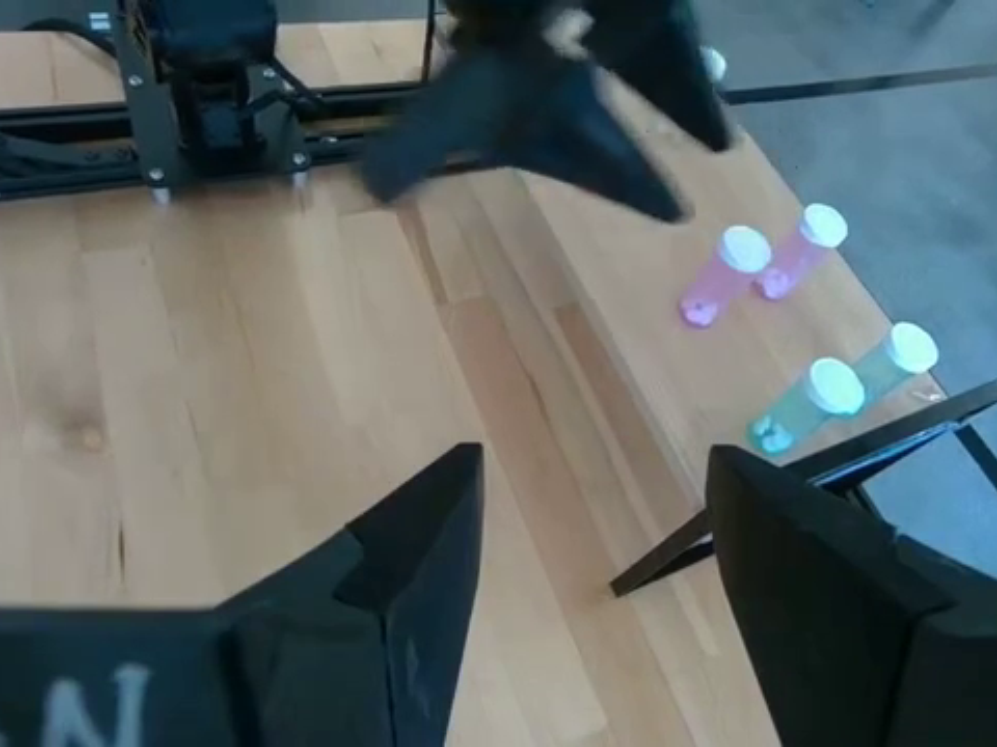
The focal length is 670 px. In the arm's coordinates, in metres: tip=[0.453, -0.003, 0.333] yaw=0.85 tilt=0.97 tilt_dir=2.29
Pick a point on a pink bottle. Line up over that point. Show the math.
Pink bottle: pixel (740, 260)
Going straight down, the gripper lands at: (430, 724)
Error right in the picture ≈ 0.127 m
Error up in the picture ≈ 0.197 m
Picture right, in the arm's axes = (cos(yaw), sin(yaw)) = (cos(0.85), sin(0.85)) = (0.660, 0.751)
Picture up, in the arm's axes = (-sin(yaw), cos(yaw)) = (-0.751, 0.660)
Move = error right · picture right + error up · picture up = 0.127 · (0.660, 0.751) + 0.197 · (-0.751, 0.660) = (-0.064, 0.225) m
Target = tip + move = (0.453, -0.003) + (-0.064, 0.225) = (0.389, 0.222) m
Distance to move = √((-0.064)² + 0.225²) = 0.234 m
Lined up before the move (within 0.02 m)? 0.234 ≥ 0.02, so no
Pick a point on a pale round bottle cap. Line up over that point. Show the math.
Pale round bottle cap: pixel (836, 393)
Going straight down, the gripper lands at: (430, 724)
Error right in the picture ≈ 0.165 m
Error up in the picture ≈ 0.123 m
Picture right, in the arm's axes = (cos(yaw), sin(yaw)) = (cos(0.85), sin(0.85)) = (0.660, 0.751)
Picture up, in the arm's axes = (-sin(yaw), cos(yaw)) = (-0.751, 0.660)
Move = error right · picture right + error up · picture up = 0.165 · (0.660, 0.751) + 0.123 · (-0.751, 0.660) = (0.017, 0.205) m
Target = tip + move = (0.453, -0.003) + (0.017, 0.205) = (0.470, 0.202) m
Distance to move = √(0.017² + 0.205²) = 0.206 m
Lined up before the move (within 0.02 m)? 0.206 ≥ 0.02, so no
